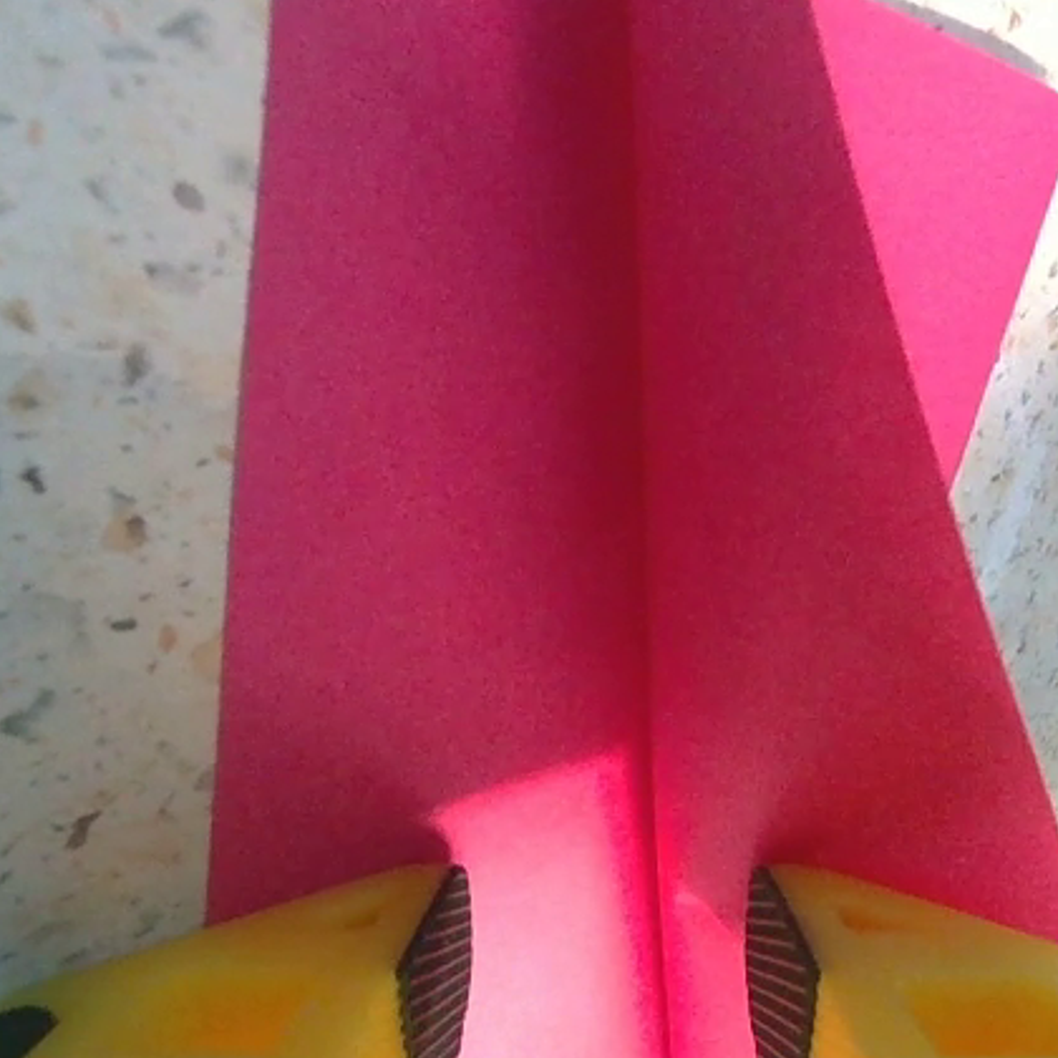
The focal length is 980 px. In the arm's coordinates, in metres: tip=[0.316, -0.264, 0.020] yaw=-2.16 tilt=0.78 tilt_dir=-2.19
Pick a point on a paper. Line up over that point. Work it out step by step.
Paper: pixel (600, 575)
Where the gripper would land: (546, 862)
Error right in the image: about 0.007 m
Error up in the image: about 0.030 m
Image right, in the arm's axes = (cos(yaw), sin(yaw)) = (cos(-2.16), sin(-2.16)) = (-0.556, -0.831)
Image up, in the arm's axes = (-sin(yaw), cos(yaw)) = (0.831, -0.556)
Move = error right * image right + error up * image up = 0.007 * (-0.556, -0.831) + 0.030 * (0.831, -0.556) = (0.021, -0.022) m
Target = tip + move = (0.316, -0.264) + (0.021, -0.022) = (0.337, -0.286) m
Length of the move = sqrt(0.021^2 + (-0.022)^2) = 0.030 m
Lined up to begin with (within 0.02 m)? 0.030 >= 0.02, so no
